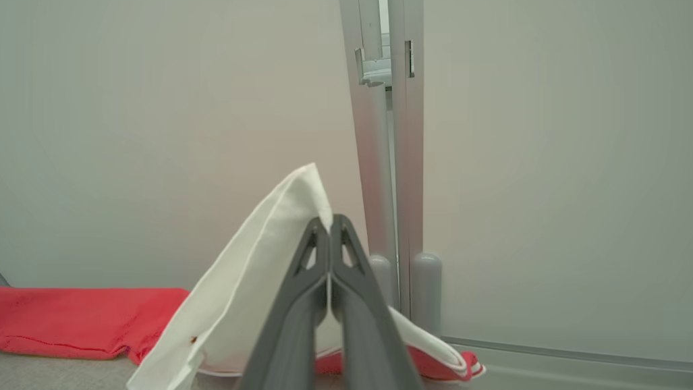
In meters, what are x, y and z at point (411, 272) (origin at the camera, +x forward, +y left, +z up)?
(0.462, -0.088, -0.106)

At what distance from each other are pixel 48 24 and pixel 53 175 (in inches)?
9.89

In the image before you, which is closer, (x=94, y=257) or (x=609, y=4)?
(x=609, y=4)

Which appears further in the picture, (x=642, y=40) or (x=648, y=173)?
(x=648, y=173)

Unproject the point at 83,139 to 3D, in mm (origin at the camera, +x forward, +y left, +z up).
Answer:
(473, 404, 86)

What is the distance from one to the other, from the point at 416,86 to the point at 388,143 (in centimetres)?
7.0

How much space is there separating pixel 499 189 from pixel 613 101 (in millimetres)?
134

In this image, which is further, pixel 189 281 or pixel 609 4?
pixel 189 281

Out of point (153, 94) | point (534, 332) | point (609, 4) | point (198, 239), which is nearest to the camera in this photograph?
point (609, 4)

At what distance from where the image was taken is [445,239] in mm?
450

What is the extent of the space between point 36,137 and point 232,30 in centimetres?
40.9

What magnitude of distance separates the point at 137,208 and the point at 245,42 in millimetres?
334

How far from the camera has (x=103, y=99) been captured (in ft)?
1.425

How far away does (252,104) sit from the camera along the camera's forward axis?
401 millimetres

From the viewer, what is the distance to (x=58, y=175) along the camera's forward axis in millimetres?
518

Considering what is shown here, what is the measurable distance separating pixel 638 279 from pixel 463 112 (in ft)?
0.981

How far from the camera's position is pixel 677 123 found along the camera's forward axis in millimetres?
337

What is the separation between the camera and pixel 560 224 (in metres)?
0.410

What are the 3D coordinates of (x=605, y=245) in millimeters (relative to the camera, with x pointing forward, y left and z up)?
(410, -303, -59)

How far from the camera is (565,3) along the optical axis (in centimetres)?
30.9

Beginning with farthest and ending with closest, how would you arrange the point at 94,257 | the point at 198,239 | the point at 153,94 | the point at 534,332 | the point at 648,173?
1. the point at 94,257
2. the point at 198,239
3. the point at 534,332
4. the point at 153,94
5. the point at 648,173

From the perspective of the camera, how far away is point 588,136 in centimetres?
35.8

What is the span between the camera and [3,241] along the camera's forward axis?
2.073 feet
